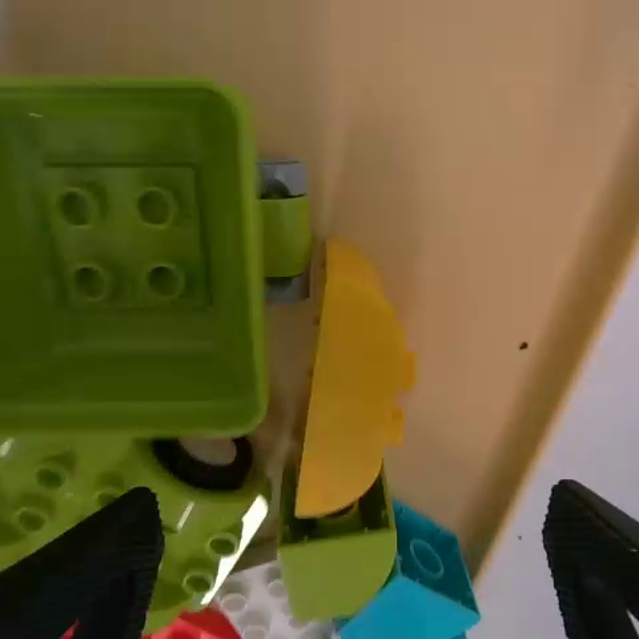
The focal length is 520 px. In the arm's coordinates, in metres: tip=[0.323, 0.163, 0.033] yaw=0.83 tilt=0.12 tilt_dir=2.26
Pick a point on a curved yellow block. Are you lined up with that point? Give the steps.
Curved yellow block: at (362, 365)
Spot straight below the gripper: (352, 427)
Offset right in the image ≈ 0.002 m
Offset up in the image ≈ 0.017 m
Image right, in the arm's axes = (cos(yaw), sin(yaw)) = (cos(0.83), sin(0.83)) = (0.675, 0.738)
Image up, in the arm's axes = (-sin(yaw), cos(yaw)) = (-0.738, 0.675)
Move = offset right * image right + offset up * image up = 0.002 * (0.675, 0.738) + 0.017 * (-0.738, 0.675) = (-0.011, 0.013) m
Goal = tip + move = (0.323, 0.163) + (-0.011, 0.013) = (0.312, 0.176) m
Distance to move = sqrt((-0.011)^2 + 0.013^2) = 0.017 m
Lined up (within 0.02 m)? 0.017 < 0.02, so yes
